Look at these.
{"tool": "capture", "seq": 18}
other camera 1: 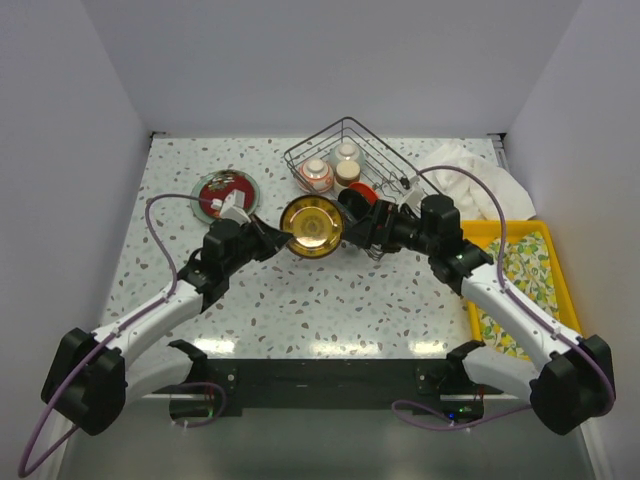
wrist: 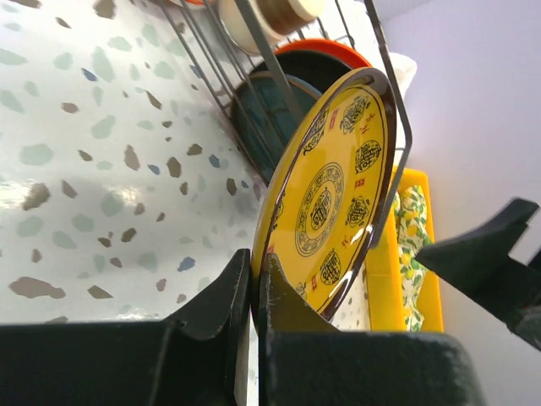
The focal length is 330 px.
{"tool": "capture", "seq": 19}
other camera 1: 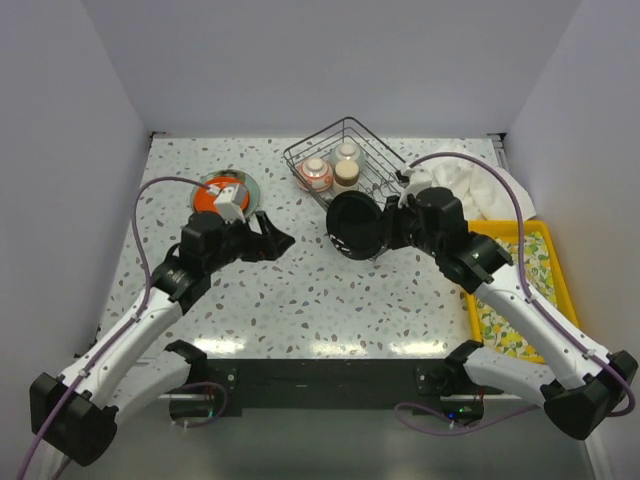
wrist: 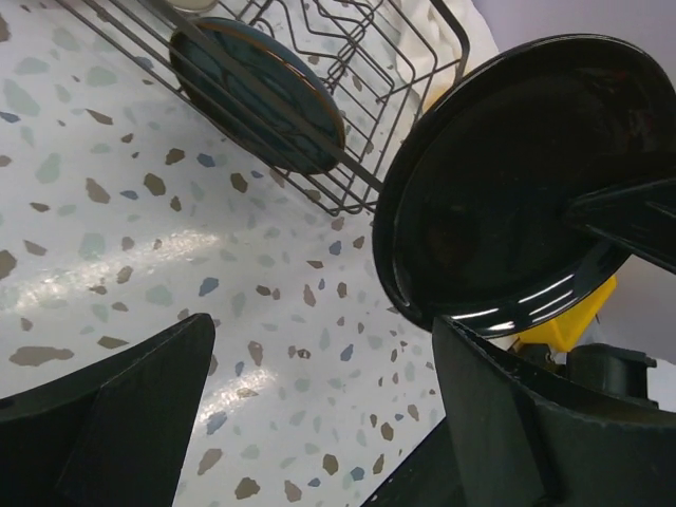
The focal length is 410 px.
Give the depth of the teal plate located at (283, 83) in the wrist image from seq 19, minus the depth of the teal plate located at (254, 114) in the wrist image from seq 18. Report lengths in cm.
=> -4.1 cm
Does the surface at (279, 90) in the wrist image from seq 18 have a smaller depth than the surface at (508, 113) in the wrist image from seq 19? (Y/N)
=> N
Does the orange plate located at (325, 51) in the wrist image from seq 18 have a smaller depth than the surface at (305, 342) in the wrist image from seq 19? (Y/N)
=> Y
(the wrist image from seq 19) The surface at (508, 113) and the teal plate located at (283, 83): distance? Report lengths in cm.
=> 14.8 cm
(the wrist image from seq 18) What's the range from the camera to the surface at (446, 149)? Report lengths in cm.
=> 71.9 cm
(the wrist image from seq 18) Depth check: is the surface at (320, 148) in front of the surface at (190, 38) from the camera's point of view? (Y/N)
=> Y
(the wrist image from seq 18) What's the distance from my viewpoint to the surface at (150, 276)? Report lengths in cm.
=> 27.2 cm
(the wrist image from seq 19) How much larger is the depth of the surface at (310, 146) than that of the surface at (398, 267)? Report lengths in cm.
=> 12.4 cm
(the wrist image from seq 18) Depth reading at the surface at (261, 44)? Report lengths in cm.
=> 23.6 cm
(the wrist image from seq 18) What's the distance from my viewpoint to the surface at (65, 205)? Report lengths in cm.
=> 22.7 cm
